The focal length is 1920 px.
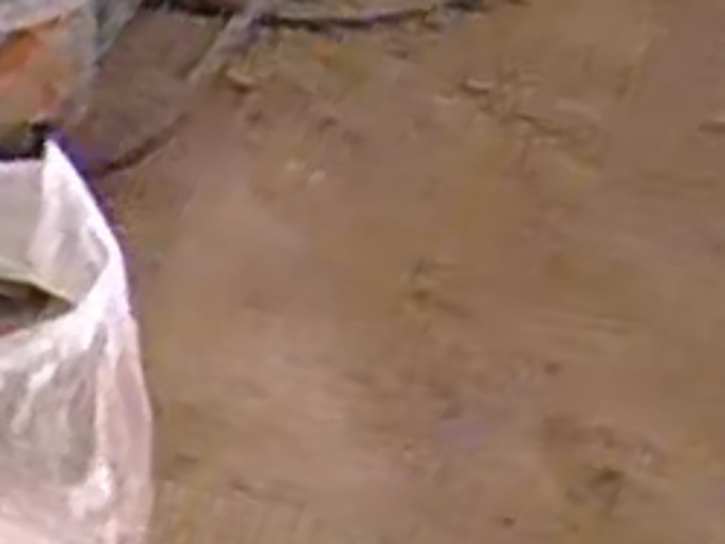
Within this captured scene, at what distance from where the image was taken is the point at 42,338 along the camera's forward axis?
420mm

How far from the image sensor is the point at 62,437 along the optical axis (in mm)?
407

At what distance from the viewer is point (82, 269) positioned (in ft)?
1.405

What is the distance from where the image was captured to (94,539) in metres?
0.402

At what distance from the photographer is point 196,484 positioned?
448 millimetres

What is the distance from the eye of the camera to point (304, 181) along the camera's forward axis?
60.0 cm

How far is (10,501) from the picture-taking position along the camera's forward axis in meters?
0.406

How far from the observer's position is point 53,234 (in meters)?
0.433

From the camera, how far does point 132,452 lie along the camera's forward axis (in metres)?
0.405
